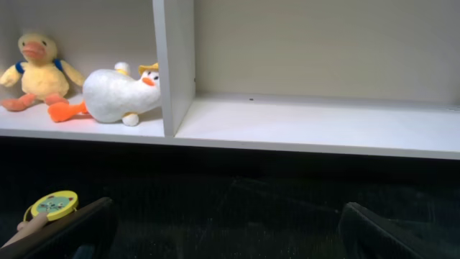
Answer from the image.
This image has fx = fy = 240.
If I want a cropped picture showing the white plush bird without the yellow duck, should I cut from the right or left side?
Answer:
left
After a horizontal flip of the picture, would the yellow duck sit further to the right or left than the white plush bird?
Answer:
right
